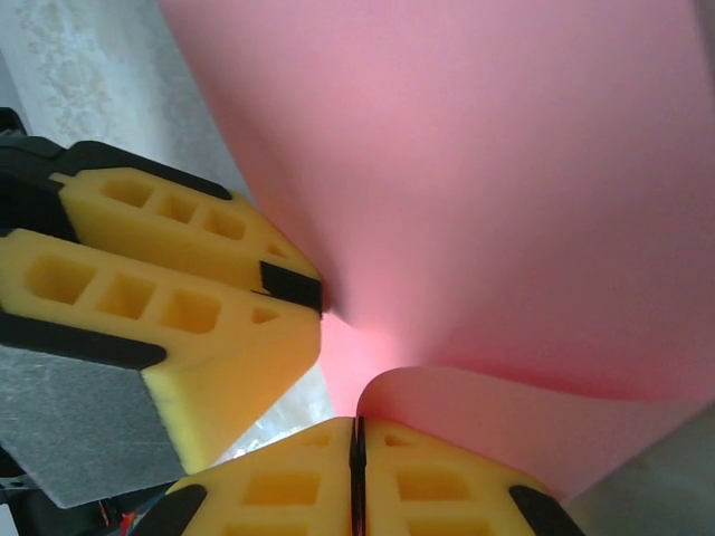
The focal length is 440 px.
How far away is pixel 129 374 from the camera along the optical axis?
2.79 inches

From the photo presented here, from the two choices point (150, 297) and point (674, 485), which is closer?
point (674, 485)

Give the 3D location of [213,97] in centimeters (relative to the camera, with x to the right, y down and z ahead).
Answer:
(-4.0, -4.9, 12.1)

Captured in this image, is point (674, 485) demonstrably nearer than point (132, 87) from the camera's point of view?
Yes

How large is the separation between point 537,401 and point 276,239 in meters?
0.071

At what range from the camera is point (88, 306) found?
0.076 meters

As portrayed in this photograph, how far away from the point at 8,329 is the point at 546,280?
0.268 feet

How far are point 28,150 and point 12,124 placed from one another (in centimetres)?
3.6

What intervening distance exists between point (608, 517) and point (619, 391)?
0.023 meters

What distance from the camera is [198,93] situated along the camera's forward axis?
12.9 cm

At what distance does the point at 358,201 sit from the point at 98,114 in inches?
8.34

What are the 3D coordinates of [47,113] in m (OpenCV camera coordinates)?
(-0.267, -0.137, 0.374)

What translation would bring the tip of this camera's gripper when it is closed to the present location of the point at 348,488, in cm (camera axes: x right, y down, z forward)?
(-0.2, -0.4, -3.0)

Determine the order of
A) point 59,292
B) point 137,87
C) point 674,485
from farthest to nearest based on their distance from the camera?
point 137,87 > point 59,292 > point 674,485

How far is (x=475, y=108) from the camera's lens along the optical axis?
0.061 metres

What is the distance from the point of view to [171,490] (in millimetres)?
63

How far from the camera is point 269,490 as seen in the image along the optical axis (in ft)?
0.232

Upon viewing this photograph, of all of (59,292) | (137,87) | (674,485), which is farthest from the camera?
(137,87)

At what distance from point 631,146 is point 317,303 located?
7.7cm

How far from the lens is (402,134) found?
73 mm

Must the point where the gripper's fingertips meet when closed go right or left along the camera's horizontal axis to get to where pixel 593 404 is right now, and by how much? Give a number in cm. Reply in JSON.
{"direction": "right", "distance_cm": 3.3}

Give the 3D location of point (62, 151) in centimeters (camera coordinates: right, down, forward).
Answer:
(-7.1, -2.9, 10.4)

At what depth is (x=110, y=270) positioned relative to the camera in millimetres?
83

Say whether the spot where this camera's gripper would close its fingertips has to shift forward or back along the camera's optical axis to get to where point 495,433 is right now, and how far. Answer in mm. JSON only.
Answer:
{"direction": "back", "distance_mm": 20}

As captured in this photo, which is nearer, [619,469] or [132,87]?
[619,469]

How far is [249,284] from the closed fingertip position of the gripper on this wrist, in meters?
0.044

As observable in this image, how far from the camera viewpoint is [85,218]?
96 mm
